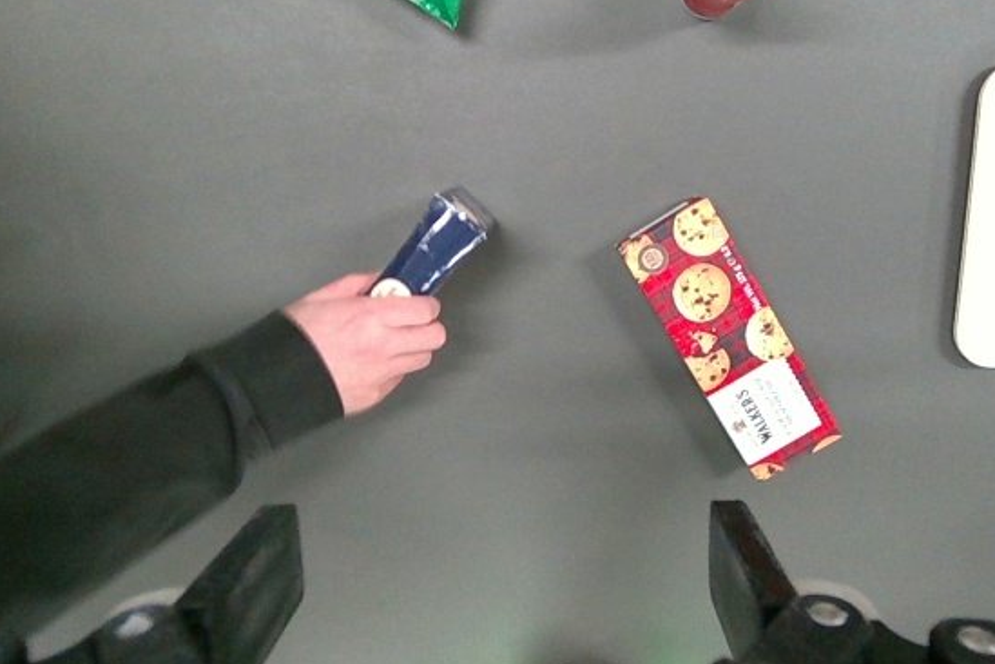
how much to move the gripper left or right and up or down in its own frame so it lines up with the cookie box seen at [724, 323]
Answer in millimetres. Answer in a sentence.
The alignment correction needed for the cookie box seen at [724, 323] in the gripper's frame is 154 millimetres right and 51 millimetres down.

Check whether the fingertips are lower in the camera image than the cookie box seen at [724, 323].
Yes.

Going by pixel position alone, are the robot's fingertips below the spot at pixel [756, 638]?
No.

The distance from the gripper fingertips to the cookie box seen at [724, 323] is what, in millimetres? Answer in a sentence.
The straight-line distance between the gripper tips and the cookie box seen at [724, 323] is 429 millimetres.

